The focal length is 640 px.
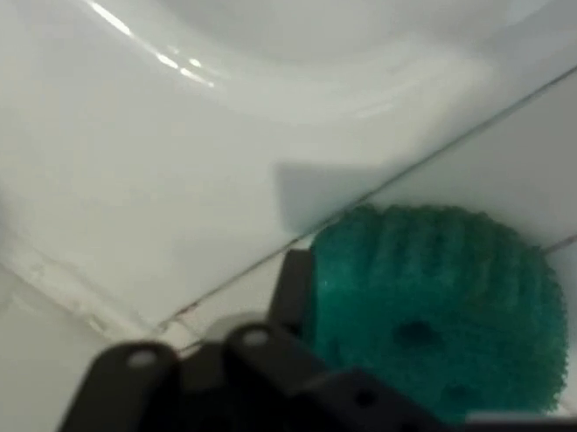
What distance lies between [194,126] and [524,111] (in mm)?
109

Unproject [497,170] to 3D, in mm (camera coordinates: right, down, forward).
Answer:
(67, -15, 200)

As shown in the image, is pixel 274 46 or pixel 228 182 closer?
pixel 274 46

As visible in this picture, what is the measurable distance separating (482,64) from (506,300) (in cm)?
7.0

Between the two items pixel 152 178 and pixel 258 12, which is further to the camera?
pixel 152 178

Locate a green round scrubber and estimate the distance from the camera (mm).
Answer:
[436, 304], 187 mm

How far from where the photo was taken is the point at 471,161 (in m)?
0.201

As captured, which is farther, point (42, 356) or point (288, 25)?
point (42, 356)

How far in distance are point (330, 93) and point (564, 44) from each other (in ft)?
0.235

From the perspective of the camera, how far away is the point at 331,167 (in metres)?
0.217

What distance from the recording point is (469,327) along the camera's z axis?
0.190m

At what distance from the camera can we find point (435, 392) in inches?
8.20

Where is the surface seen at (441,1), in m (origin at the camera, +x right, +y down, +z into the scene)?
(0.043, -0.061, 0.176)

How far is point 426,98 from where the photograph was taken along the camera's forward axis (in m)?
0.192

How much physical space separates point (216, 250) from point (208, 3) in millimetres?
96

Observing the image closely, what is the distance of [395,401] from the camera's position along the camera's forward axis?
9.0 centimetres

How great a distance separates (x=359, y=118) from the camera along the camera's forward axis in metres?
0.203

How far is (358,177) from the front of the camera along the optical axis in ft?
0.711
